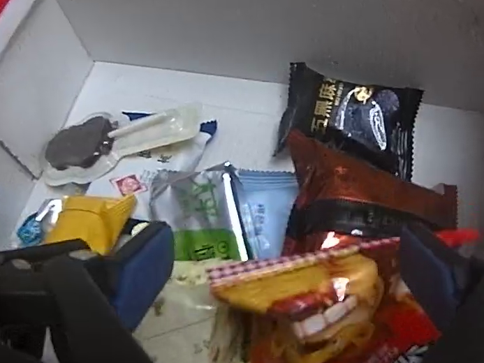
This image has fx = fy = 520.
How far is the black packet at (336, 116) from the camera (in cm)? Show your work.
Physical size ≈ 7.2 cm
Opposite edges: (285, 106), (412, 133)
Apparent size = √((412 - 285)² + (133 - 106)²) = 130 px
Distance from the camera = focal length · physical size / apparent size = 520 · 7.2 / 130 = 28.8 cm
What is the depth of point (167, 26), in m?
0.31
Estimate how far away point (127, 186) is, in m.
0.28
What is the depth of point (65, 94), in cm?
33.5
